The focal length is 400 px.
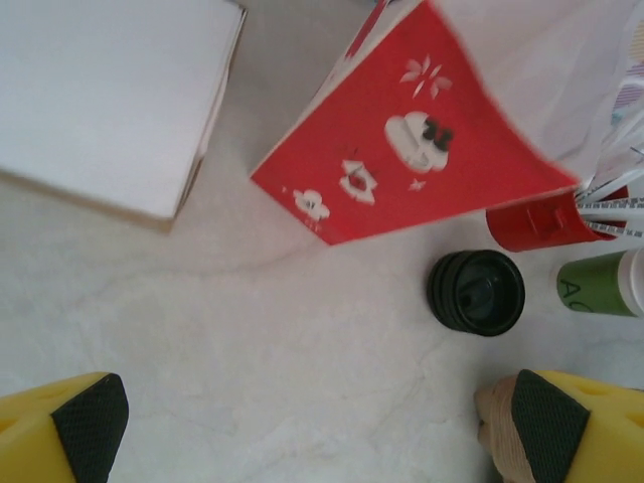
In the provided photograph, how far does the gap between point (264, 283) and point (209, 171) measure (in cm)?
11.7

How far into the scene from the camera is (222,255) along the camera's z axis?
364 mm

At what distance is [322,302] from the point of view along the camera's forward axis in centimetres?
39.6

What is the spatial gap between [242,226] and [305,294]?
0.295ft

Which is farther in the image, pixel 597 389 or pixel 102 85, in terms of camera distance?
pixel 102 85

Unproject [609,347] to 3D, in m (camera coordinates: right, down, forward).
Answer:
(0.419, 0.150, 0.560)

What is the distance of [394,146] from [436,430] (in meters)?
0.336

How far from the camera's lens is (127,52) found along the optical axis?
302 mm

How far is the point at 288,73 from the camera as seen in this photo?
0.420 metres

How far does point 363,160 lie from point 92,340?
0.254m

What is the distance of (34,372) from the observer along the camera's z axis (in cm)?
29.5

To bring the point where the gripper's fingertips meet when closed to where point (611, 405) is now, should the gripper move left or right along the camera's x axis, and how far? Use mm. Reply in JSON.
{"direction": "right", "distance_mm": 53}

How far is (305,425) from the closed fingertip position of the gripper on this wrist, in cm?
30.9

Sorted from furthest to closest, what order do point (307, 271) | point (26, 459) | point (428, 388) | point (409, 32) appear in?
point (428, 388) → point (307, 271) → point (409, 32) → point (26, 459)

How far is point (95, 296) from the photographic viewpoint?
0.318 metres

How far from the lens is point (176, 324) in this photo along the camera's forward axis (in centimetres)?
33.9

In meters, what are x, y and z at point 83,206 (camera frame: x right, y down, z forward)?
(-0.191, -0.030, 0.321)

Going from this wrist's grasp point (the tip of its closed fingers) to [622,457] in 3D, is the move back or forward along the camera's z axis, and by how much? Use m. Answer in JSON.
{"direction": "back", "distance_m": 0.030}

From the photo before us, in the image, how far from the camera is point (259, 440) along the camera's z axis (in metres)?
0.352

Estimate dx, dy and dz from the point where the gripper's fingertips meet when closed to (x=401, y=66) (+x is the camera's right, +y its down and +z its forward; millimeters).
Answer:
(39, -117, 91)

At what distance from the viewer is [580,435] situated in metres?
0.072

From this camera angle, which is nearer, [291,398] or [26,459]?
[26,459]

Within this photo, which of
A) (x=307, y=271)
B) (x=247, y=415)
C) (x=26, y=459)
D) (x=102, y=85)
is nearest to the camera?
(x=26, y=459)

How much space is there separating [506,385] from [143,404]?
347mm

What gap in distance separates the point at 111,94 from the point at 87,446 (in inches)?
11.16

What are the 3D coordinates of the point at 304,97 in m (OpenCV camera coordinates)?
(-0.013, -0.156, 0.423)
